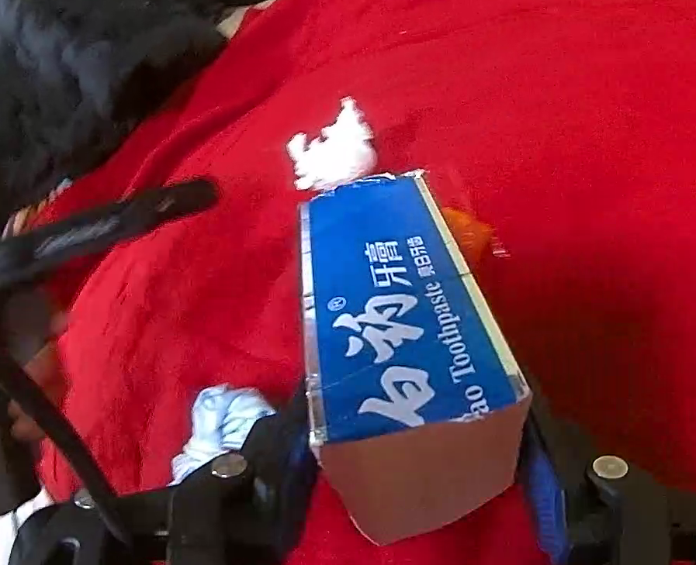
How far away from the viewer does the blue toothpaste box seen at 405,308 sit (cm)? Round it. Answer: About 11cm
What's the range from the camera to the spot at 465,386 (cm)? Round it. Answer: About 9cm
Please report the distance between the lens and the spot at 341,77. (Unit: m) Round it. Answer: About 0.49m
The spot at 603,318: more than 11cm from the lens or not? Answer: Yes
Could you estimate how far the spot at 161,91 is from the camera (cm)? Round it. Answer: About 67cm
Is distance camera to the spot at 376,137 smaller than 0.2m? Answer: No
